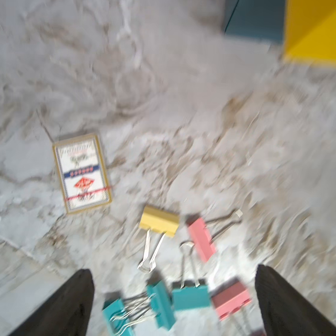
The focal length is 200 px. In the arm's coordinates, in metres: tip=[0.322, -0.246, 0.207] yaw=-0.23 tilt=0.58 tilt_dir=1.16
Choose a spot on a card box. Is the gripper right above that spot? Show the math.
Card box: pixel (82, 172)
Where the gripper would land: (158, 217)
Offset right in the image ≈ -0.102 m
Offset up in the image ≈ 0.056 m
Image right, in the arm's axes = (cos(yaw), sin(yaw)) = (cos(-0.23), sin(-0.23)) = (0.974, -0.228)
Image up, in the arm's axes = (-sin(yaw), cos(yaw)) = (0.228, 0.974)
Move = offset right × image right + offset up × image up = -0.102 × (0.974, -0.228) + 0.056 × (0.228, 0.974) = (-0.087, 0.078) m
New position = tip + move = (0.322, -0.246) + (-0.087, 0.078) = (0.235, -0.168) m
Length of the move = √((-0.087)² + 0.078²) = 0.117 m
Lined up (within 0.02 m)? 0.117 ≥ 0.02, so no
